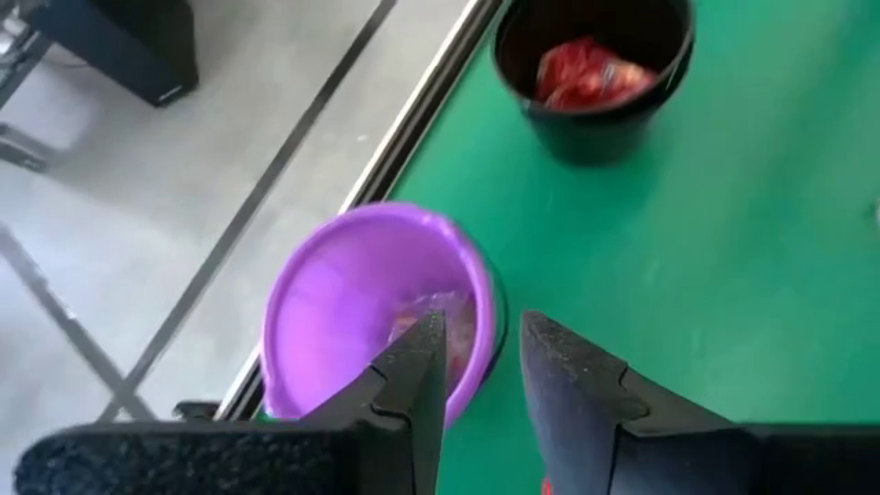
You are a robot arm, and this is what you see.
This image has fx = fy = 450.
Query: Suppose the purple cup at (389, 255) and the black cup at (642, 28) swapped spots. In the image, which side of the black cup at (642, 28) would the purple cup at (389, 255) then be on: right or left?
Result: right
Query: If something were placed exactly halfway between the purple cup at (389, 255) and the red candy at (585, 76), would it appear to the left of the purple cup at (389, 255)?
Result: no
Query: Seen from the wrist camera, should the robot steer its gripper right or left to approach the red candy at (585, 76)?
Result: right
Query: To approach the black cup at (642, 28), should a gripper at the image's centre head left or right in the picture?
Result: right
